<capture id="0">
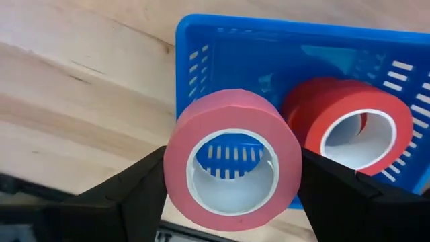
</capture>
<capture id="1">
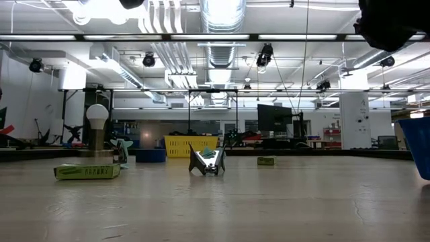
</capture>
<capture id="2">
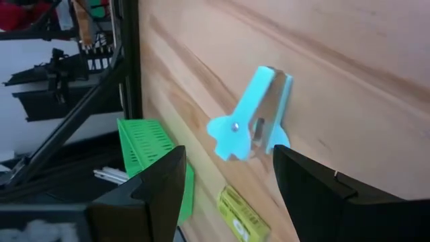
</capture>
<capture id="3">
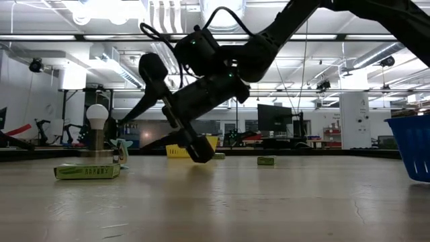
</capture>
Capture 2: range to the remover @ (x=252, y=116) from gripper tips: 1 inch
